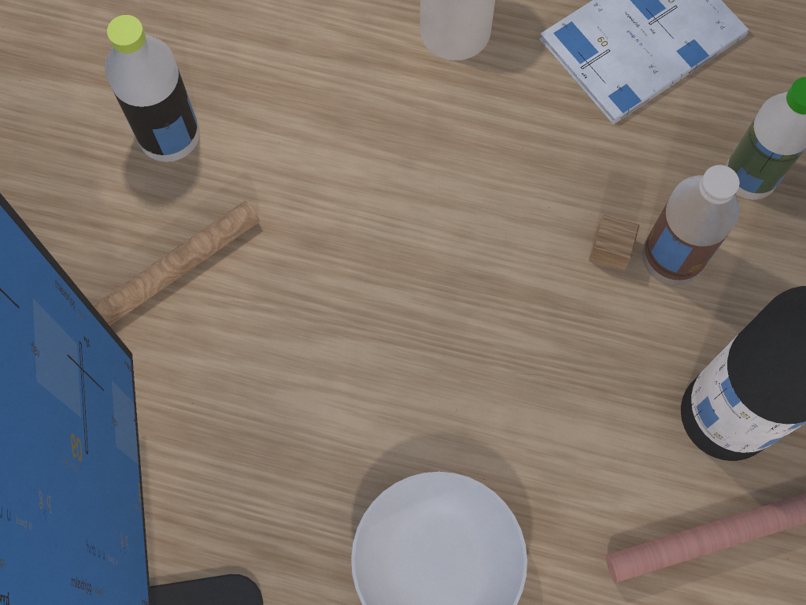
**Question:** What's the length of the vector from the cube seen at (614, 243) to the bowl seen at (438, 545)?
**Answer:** 12.8 inches

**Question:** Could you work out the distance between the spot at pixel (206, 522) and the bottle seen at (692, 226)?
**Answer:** 19.8 inches

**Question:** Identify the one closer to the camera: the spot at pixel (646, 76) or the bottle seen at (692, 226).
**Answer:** the bottle seen at (692, 226)

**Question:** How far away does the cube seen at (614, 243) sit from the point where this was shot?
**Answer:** 41.2 inches

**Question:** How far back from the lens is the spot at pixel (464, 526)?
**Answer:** 39.1 inches

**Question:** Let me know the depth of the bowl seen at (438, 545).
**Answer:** 38.9 inches

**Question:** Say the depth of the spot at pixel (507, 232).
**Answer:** 42.9 inches

